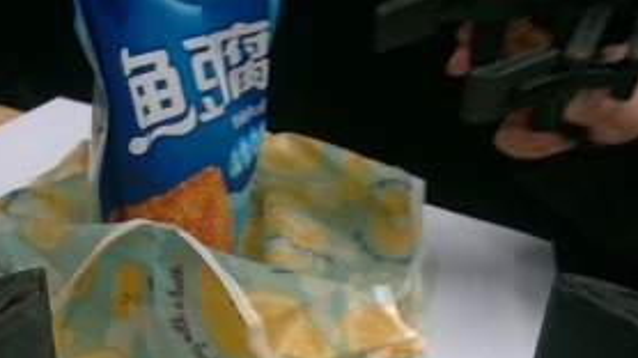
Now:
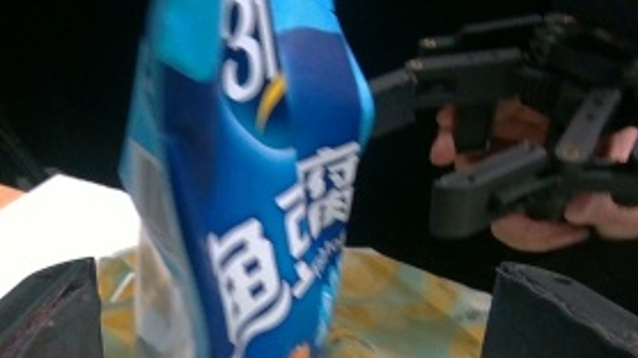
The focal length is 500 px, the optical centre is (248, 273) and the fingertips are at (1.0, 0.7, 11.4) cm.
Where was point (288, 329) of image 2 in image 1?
[195, 142]
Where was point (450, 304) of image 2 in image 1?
[365, 176]
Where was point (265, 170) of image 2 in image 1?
[172, 16]
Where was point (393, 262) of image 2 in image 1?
[320, 142]
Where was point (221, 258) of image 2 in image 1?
[132, 64]
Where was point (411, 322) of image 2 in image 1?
[345, 204]
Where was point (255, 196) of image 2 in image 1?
[163, 34]
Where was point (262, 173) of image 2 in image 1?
[170, 18]
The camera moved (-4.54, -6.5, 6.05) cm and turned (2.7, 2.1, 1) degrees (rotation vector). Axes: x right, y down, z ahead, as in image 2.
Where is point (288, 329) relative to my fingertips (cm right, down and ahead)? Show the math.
In image 1: (195, 142)
Lens distortion: small
Without the rotation = (195, 142) rotated by (-2.7, -2.1, -1) degrees = (175, 167)
Disparity in y = 167 - 329 = -162 px
Pixels from centre = 167 - 273 = -106 px
Depth = (focal length · move down - pixels from centre · move ahead) / disparity = (500 · (-6.5) - (-106) · 6.05) / (-162) = (-3250 - (-641.3)) / (-162) = -2608.7 / (-162) = 16.1 cm
Right of the camera = (x - centre x) · depth / focal length = (288 - 248) · 16.1 / 500 = 1.3 cm
Down from the camera = (y - centre y) · depth / focal length = (329 - 273) · 16.1 / 500 = 1.8 cm
Offset = (right, down, depth) - fingertips = (1.3, 1.8, 16.1) - (1.0, 0.7, 11.4) = (0.3, 1.1, 4.7) cm
Between the fingers? no
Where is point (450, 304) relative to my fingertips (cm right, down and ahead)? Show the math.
In image 1: (365, 176)
Lens distortion: small
Without the rotation = (365, 176) rotated by (-2.7, -2.1, -1) degrees = (343, 199)
Disparity in x = 343 - 450 = -107 px
Pixels from centre = 343 - 248 = 95 px
Depth = (focal length · move right - pixels from centre · move ahead) / disparity = (500 · (-4.54) - 95 · 6.05) / (-107) = (-2270 - 574.75) / (-107) = -2844.75 / (-107) = 26.6 cm
Right of the camera = (x - centre x) · depth / focal length = (450 - 248) · 26.6 / 500 = 10.7 cm
Down from the camera = (y - centre y) · depth / focal length = (304 - 273) · 26.6 / 500 = 1.6 cm
Offset = (right, down, depth) - fingertips = (10.7, 1.6, 26.6) - (1.0, 0.7, 11.4) = (9.7, 0.9, 15.2) cm
Between the fingers? no
